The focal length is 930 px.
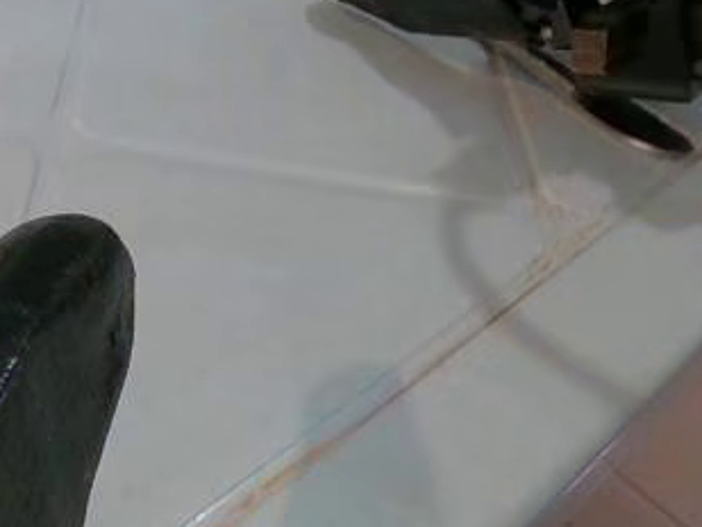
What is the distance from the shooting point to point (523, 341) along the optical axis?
184mm

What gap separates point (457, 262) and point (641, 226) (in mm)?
46

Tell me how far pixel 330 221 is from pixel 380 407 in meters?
0.047

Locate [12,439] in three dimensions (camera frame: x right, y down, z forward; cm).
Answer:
(-2.5, 1.3, 6.9)

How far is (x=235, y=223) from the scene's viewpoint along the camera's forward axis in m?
0.196

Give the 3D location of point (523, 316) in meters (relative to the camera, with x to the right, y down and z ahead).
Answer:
(0.035, 0.011, 0.188)

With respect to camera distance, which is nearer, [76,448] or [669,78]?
[76,448]

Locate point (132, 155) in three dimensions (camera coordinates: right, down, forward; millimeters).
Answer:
(-49, -24, 207)

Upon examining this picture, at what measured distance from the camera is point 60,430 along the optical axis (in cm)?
8.1

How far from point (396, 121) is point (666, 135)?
0.069 metres

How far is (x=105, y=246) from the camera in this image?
0.094 m

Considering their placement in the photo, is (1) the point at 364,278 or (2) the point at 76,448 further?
(1) the point at 364,278

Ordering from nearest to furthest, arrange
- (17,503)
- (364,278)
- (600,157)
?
(17,503) < (364,278) < (600,157)

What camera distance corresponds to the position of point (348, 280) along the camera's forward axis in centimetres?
18.9

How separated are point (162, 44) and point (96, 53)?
0.017m

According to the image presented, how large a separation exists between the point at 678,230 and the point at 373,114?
0.250 feet

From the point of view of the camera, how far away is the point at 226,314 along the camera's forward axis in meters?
0.179

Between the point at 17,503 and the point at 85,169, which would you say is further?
the point at 85,169

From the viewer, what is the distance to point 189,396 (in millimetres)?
166

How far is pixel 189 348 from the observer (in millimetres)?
173

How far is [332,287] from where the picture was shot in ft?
0.615

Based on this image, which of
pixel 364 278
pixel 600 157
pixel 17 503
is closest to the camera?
pixel 17 503

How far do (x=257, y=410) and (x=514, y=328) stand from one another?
0.179ft
